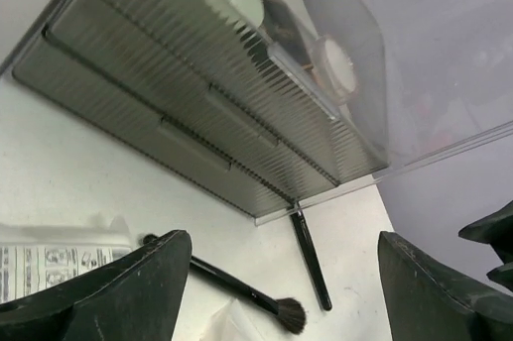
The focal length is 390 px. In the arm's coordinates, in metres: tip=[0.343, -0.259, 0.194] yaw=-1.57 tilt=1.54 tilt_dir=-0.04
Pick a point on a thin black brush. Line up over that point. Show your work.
Thin black brush: at (289, 311)
Spot straight below the gripper: (58, 324)
Offset right in the picture: about 0.201 m
Offset up in the picture: about 0.063 m
Picture right, in the arm's axes = (cos(yaw), sin(yaw)) = (cos(-1.57), sin(-1.57)) = (0.001, -1.000)
Picture up, in the arm's axes = (-sin(yaw), cos(yaw)) = (1.000, 0.001)
Move = offset right * picture right + offset up * picture up = 0.201 * (0.001, -1.000) + 0.063 * (1.000, 0.001) = (0.063, -0.201) m
New position = tip + move = (0.343, -0.259) + (0.063, -0.201) = (0.406, -0.460) m
Distance to move = sqrt(0.063^2 + (-0.201)^2) = 0.211 m
Lined up before the move (within 0.02 m)? 0.211 >= 0.02, so no
